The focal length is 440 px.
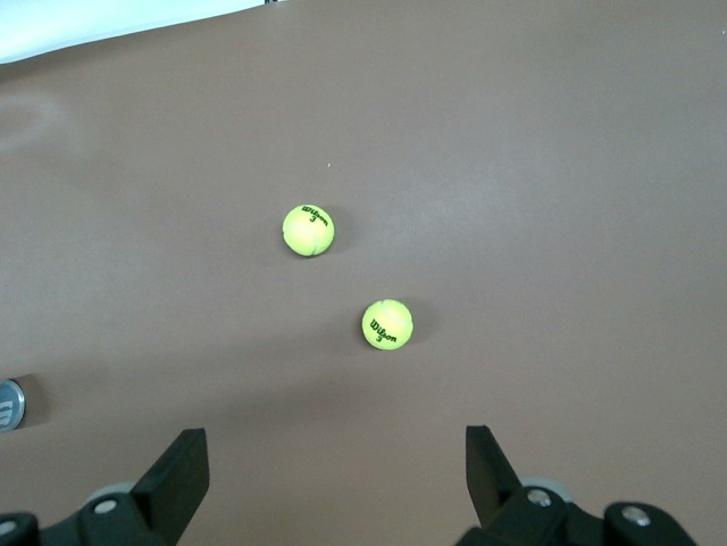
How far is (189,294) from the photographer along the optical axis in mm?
638

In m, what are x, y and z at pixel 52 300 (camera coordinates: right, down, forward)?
(-0.463, 0.038, 0.643)

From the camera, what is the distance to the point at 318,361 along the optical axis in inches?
24.95

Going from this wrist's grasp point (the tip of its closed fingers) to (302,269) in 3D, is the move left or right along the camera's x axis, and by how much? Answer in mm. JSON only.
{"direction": "left", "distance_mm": 80}

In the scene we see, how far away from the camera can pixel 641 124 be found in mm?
612

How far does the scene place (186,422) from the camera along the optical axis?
2.107 feet

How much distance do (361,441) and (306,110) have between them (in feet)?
1.581

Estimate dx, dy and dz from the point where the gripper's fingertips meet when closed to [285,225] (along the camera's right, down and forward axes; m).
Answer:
(-0.095, -0.124, 0.415)

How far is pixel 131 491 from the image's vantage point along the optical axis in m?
0.113

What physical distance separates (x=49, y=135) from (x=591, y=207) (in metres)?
0.791

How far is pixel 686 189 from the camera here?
61.1cm

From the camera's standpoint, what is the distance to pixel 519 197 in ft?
2.033

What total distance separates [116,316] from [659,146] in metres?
0.816

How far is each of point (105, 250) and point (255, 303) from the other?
235 millimetres

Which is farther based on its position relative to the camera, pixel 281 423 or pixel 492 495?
pixel 281 423

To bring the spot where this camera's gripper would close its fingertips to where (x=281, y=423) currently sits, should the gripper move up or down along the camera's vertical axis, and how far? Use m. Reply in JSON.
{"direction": "down", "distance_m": 0.156}

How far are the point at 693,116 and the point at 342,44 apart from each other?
50.3cm

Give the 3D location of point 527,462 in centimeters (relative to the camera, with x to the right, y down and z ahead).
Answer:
(23.2, 26.9, 62.7)

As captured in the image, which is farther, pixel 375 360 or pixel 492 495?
pixel 375 360

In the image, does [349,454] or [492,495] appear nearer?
[492,495]

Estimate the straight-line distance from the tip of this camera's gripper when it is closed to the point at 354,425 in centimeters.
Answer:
49.6

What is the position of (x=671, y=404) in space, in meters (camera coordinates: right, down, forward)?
(0.435, 0.184, 0.619)

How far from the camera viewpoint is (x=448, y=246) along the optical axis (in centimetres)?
62.4

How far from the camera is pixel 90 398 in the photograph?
2.118 feet

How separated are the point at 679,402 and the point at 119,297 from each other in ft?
2.692
